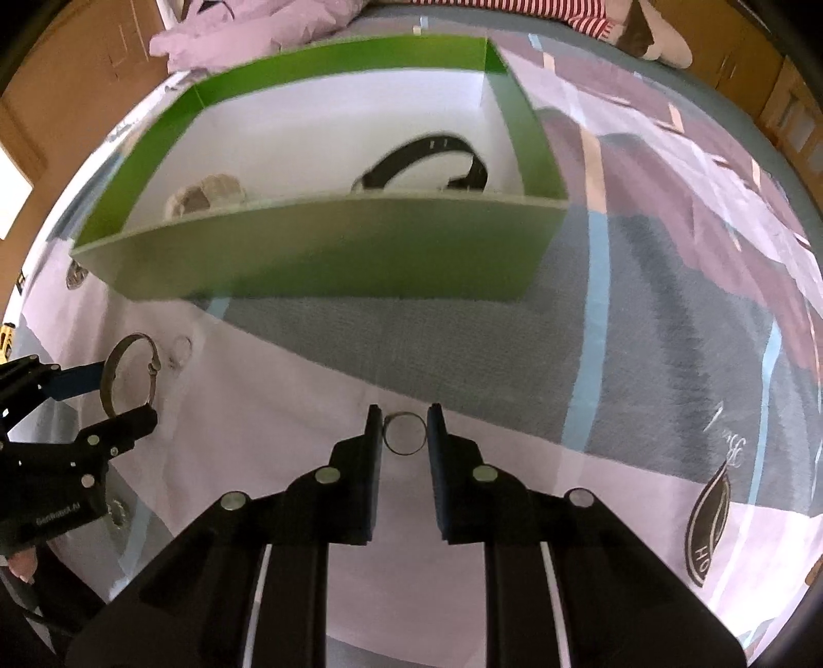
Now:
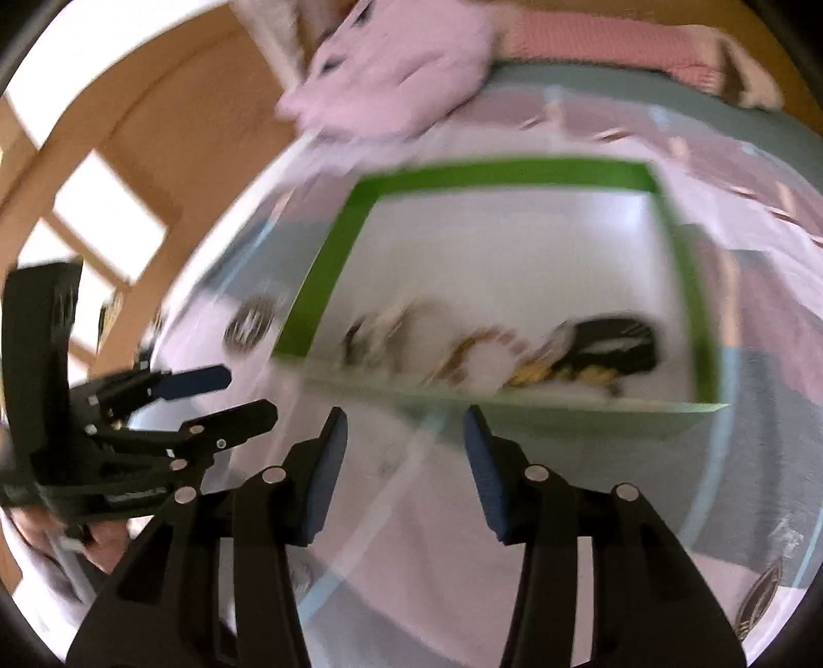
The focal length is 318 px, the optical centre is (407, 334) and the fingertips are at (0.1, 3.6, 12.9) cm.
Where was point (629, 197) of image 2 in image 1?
[470, 77]
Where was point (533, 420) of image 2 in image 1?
[323, 243]
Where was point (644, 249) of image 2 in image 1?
[486, 123]
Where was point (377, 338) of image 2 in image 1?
[169, 206]
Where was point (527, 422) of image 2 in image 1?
[315, 252]
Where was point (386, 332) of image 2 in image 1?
[179, 204]
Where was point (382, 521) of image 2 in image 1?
[170, 436]
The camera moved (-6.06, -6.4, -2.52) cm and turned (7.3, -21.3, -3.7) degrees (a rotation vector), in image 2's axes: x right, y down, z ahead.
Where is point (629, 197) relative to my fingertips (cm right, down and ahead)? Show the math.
In image 1: (470, 77)
Lens distortion: too large to triangulate
Depth ≈ 21.2 cm
Right of the camera ≈ 19.9 cm
Down from the camera ≈ -12.3 cm
Offset = (right, down, depth) − fingertips = (19.9, -12.3, 21.2) − (0.1, 3.6, 12.9) = (19.8, -15.9, 8.3) cm
Between the fingers? no
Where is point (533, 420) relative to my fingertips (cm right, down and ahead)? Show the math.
In image 1: (323, 243)
Lens distortion: too large to triangulate
Depth ≈ 16.4 cm
Right of the camera ≈ 7.1 cm
Down from the camera ≈ 4.9 cm
Offset = (right, down, depth) − fingertips = (7.1, 4.9, 16.4) − (0.1, 3.6, 12.9) = (7.0, 1.3, 3.5) cm
Between the fingers? no
